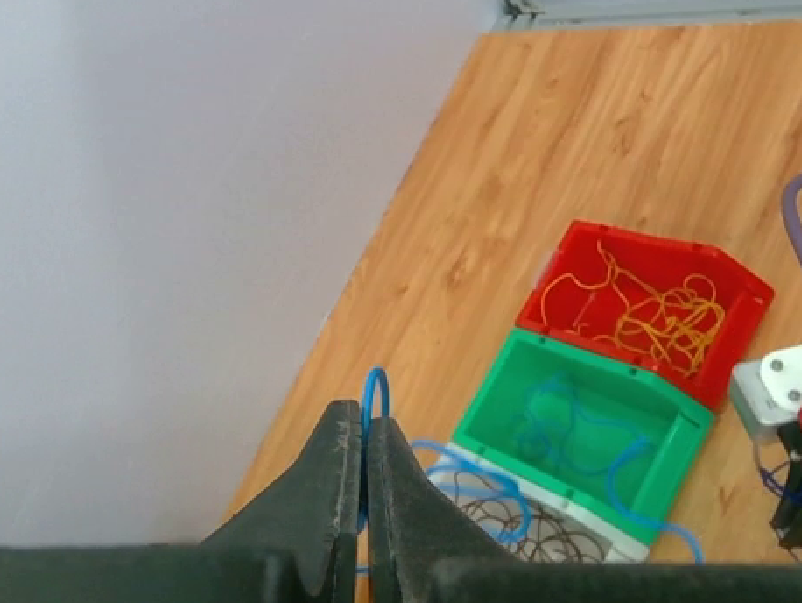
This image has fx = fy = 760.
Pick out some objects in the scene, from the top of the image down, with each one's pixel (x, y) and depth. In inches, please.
red plastic bin: [575, 302]; 28.1 in
yellow cable: [676, 328]; 26.8 in
green plastic bin: [555, 416]; 28.3 in

